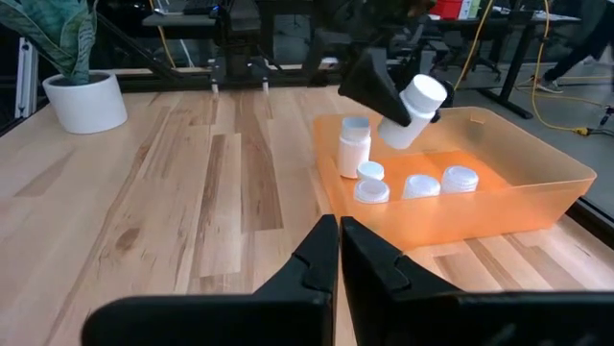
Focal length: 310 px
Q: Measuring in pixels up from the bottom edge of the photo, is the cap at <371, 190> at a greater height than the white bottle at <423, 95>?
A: no
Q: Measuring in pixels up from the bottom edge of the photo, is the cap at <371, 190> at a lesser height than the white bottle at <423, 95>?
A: yes
